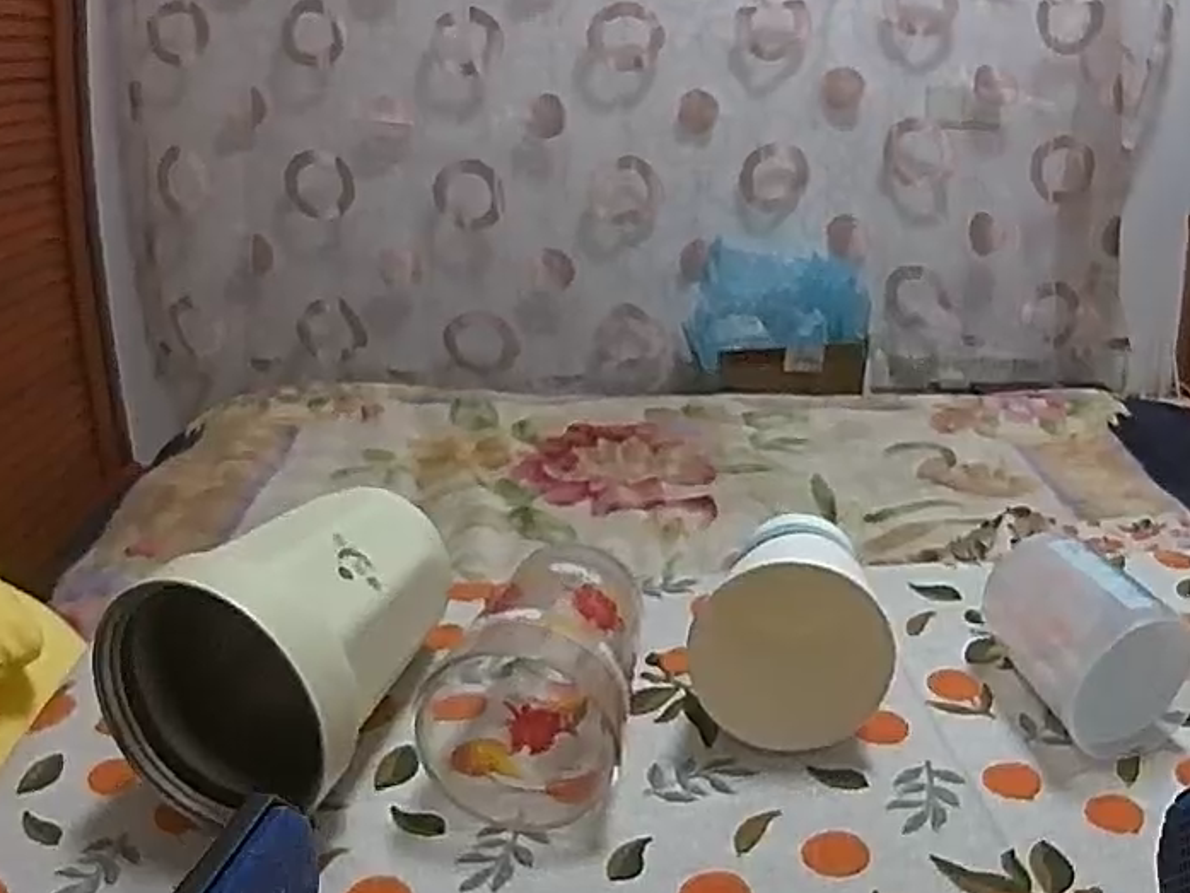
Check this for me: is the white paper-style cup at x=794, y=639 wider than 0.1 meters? No.
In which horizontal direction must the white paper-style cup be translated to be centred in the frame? Left.
